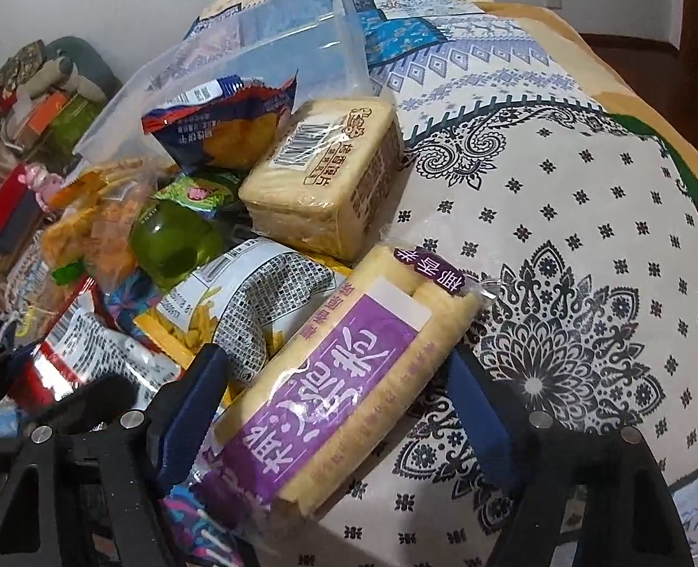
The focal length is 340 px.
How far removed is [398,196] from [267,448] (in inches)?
4.80

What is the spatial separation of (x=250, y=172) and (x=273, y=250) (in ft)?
0.143

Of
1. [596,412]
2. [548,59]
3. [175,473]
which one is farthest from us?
[548,59]

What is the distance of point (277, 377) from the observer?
0.103 metres

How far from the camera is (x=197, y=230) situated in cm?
16.6

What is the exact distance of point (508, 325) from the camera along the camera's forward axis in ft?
0.378

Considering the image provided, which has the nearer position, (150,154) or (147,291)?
(147,291)

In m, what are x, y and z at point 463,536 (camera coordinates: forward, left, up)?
(0.086, -0.038, -0.084)

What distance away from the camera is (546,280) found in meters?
0.116

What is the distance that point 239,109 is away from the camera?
0.137m

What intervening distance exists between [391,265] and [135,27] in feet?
5.877

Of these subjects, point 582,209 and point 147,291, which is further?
point 147,291

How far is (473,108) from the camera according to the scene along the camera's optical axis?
0.165m

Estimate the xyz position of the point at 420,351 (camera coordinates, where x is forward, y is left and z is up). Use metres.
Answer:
(0.101, -0.022, -0.021)

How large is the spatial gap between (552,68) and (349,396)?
256mm

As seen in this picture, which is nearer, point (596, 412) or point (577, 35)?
point (596, 412)

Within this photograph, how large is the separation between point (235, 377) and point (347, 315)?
50 millimetres

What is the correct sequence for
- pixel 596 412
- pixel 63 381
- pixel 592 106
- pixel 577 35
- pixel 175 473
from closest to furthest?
pixel 175 473
pixel 596 412
pixel 63 381
pixel 592 106
pixel 577 35

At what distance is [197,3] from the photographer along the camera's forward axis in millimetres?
1003

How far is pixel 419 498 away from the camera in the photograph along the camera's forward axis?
95mm

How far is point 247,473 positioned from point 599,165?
7.29 inches

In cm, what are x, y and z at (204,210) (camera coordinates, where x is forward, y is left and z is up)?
(13.9, 6.3, 3.1)

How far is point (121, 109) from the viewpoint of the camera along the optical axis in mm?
262
